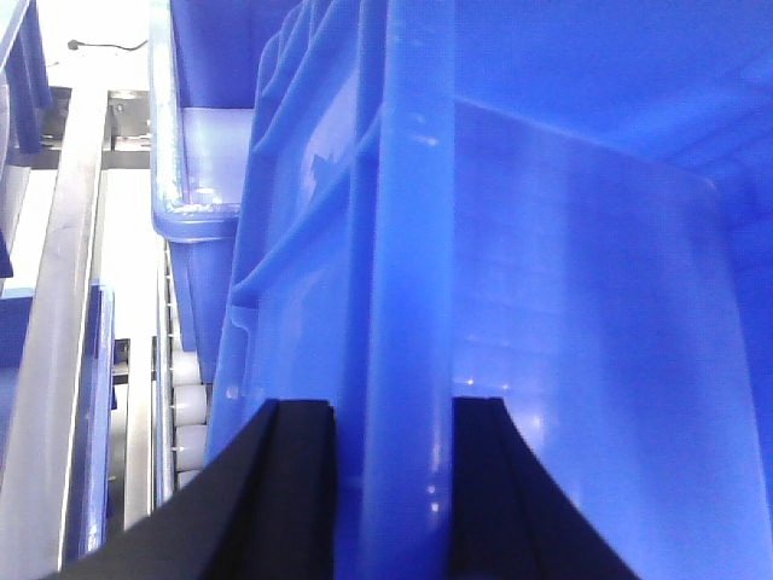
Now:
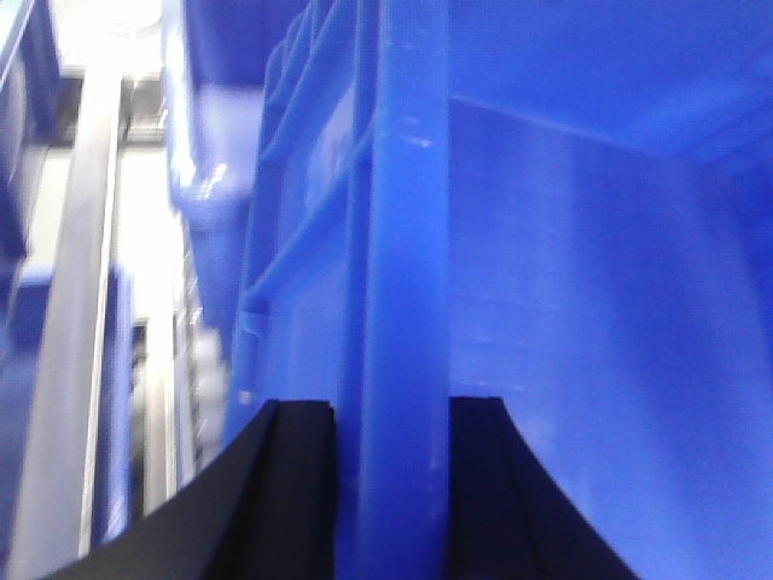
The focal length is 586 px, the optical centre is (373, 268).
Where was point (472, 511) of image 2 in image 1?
on the gripper
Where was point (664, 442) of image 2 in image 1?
[644, 454]
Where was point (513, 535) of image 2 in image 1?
on the gripper
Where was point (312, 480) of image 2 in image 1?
on the gripper
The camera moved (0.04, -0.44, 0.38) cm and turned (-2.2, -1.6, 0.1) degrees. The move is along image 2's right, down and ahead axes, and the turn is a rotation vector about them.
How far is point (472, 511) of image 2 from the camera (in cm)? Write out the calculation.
Same point in image 1: it moves with the camera, so can't triangulate
Depth by eye ~ 7.6 cm
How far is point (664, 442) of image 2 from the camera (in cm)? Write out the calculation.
Same point in image 1: (644, 454)
Lens distortion: small
With the camera's turn undone = (644, 454) rotated by (2.2, 1.6, -0.1) degrees = (661, 431)
Disparity in y = 431 - 442 = -11 px
Pixels from centre = 431 - 268 = 163 px
Depth = (focal length * move down - pixels from centre * move ahead) / disparity = (586 * (-0.44) - 163 * 0.38) / (-11) = (-257.84 - 61.94) / (-11) = -319.78 / (-11) = 29.1 cm
